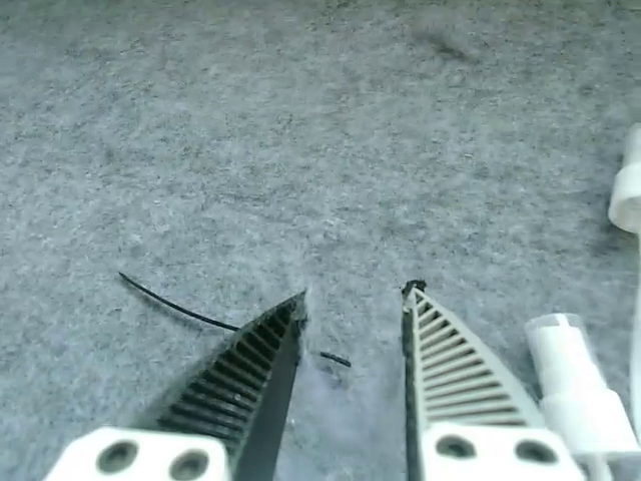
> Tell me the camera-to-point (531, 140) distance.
19.5 centimetres.
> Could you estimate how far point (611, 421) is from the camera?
12.5 centimetres.
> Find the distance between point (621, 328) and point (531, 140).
8.4 centimetres.
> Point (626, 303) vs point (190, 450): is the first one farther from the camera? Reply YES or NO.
YES.
